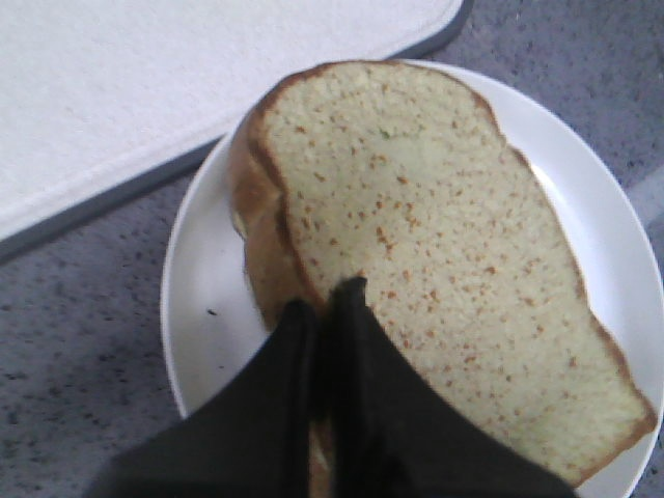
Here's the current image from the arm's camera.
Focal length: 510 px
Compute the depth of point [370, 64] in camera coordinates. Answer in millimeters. 150
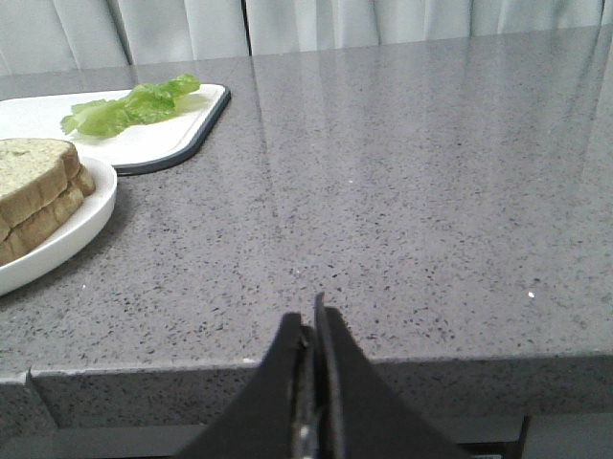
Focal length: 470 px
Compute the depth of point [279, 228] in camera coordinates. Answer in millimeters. 291
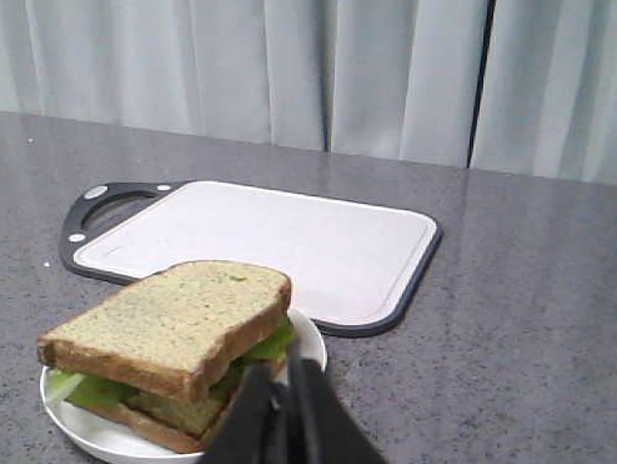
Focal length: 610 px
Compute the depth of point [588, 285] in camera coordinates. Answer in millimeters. 540
